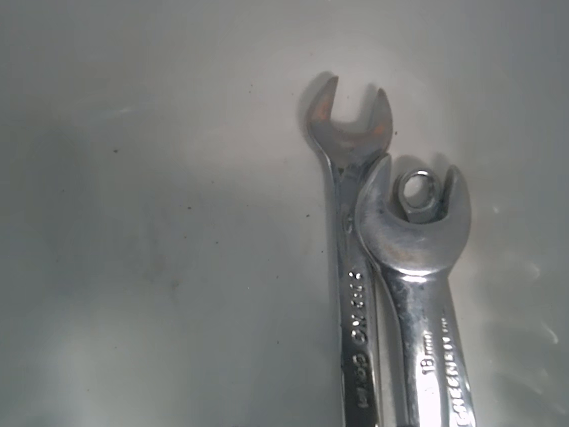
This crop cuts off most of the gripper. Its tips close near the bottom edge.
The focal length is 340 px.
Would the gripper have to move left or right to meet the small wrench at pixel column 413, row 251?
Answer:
right
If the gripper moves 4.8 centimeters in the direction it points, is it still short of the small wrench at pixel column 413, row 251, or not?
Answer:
no
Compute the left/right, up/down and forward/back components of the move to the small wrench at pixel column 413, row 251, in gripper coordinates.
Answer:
right 2.9 centimeters, up 3.4 centimeters, forward 3.3 centimeters
